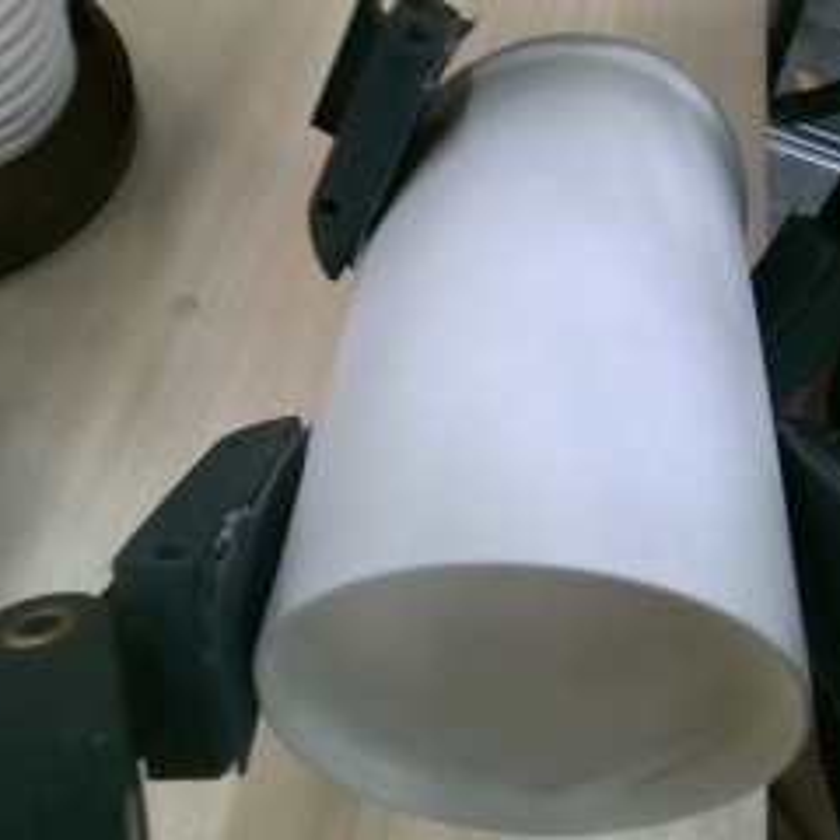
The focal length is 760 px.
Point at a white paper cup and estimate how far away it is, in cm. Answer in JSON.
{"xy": [533, 673], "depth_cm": 6.8}
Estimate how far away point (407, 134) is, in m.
0.102
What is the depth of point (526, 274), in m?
0.075
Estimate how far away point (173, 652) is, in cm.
6.4
